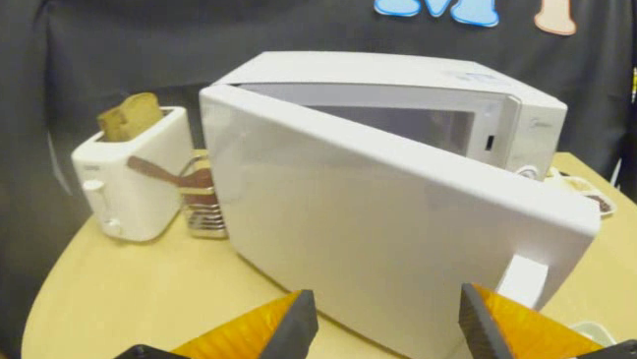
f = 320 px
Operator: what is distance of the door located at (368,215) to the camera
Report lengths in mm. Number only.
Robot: 207
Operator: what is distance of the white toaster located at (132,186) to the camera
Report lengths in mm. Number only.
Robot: 408
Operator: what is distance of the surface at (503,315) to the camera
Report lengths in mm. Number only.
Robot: 100
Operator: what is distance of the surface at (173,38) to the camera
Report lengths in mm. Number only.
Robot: 644
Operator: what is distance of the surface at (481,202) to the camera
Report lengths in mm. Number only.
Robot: 146
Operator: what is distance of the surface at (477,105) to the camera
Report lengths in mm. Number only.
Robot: 324
